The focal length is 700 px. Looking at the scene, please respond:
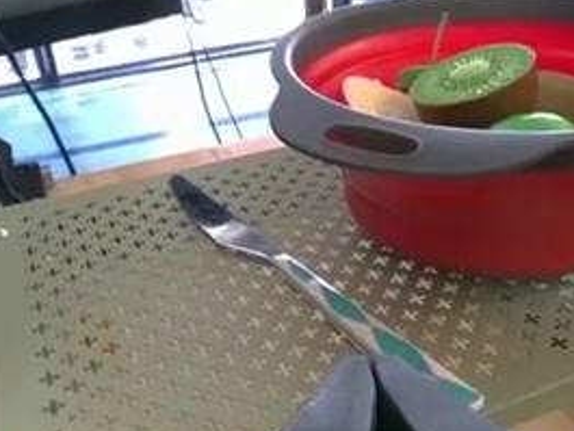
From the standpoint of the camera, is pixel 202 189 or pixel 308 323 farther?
pixel 202 189

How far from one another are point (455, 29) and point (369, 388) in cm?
32.2

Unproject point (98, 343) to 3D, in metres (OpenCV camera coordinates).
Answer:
(-0.072, 0.049, 0.269)

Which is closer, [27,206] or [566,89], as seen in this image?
[566,89]

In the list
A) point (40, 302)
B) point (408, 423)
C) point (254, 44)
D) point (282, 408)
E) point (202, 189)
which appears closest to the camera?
point (408, 423)

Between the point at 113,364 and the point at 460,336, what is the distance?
12.8 centimetres

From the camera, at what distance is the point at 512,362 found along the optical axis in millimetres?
241

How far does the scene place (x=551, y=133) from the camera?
0.22m

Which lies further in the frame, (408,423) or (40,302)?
(40,302)

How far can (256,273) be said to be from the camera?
11.87 inches

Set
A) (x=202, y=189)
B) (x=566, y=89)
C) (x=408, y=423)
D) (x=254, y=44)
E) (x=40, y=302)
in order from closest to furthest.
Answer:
1. (x=408, y=423)
2. (x=40, y=302)
3. (x=566, y=89)
4. (x=202, y=189)
5. (x=254, y=44)

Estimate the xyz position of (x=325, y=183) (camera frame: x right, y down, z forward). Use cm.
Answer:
(2.1, -1.6, 36.6)

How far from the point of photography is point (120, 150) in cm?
288.9

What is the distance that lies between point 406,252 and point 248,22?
353.0cm

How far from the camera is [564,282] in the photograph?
28.0 cm

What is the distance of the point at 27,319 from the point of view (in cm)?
28.5

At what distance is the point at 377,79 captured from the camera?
0.36 metres

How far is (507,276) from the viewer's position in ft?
0.90

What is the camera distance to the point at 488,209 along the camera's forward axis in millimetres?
246

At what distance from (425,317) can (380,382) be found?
18.0cm

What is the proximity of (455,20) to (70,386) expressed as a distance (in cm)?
26.8

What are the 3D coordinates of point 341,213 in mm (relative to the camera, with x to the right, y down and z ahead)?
(27, -1, 339)
